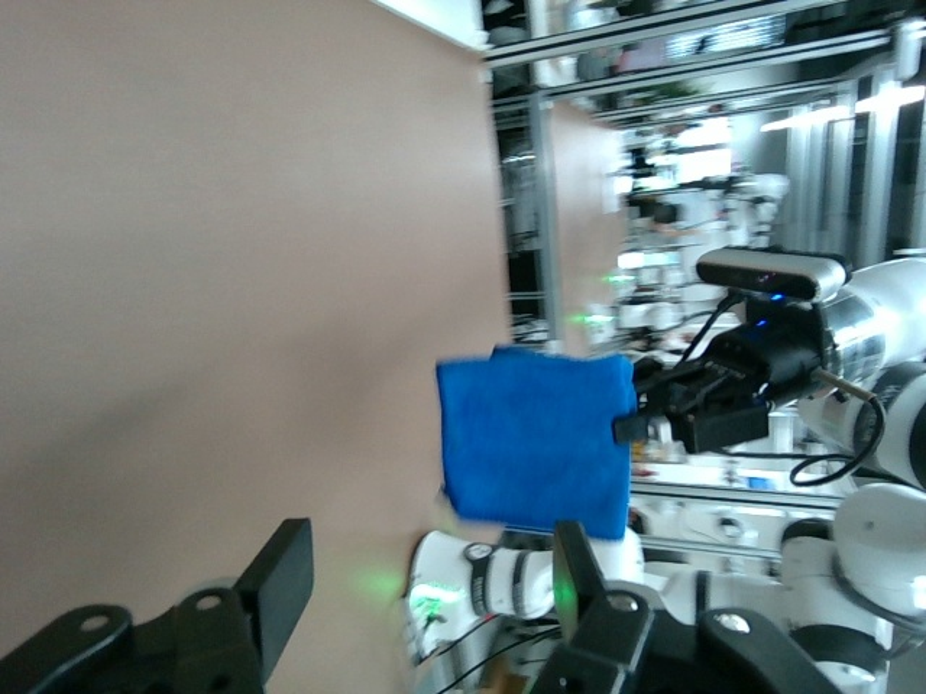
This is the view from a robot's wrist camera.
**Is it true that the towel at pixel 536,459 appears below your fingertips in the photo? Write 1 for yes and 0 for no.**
0

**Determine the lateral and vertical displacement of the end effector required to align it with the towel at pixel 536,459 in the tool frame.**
right: 2.5 inches; down: 1.8 inches

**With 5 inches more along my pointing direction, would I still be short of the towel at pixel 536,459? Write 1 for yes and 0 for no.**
1

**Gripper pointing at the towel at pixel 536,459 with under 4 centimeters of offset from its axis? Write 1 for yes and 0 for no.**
0

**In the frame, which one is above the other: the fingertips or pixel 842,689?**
the fingertips

